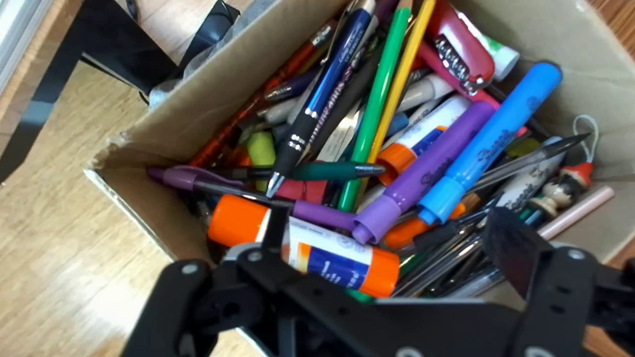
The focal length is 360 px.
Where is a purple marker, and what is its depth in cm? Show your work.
Pixel: (428, 167)
Endpoints: (413, 161), (435, 182)
Size in pixels = sqrt((435 - 413)^2 + (182 - 161)^2) = 30 px
Physical size: about 1.7 cm
Distance = focal length * physical size / size in pixels = 360 * 1.7 / 30 = 20.4 cm
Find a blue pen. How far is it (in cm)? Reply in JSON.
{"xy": [320, 94], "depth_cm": 20.6}
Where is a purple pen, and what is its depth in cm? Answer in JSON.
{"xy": [248, 195], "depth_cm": 20.8}
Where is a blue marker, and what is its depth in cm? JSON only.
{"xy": [491, 143], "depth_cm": 20.7}
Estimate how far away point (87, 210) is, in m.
1.204
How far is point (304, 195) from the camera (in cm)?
22.0
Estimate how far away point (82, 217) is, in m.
1.204
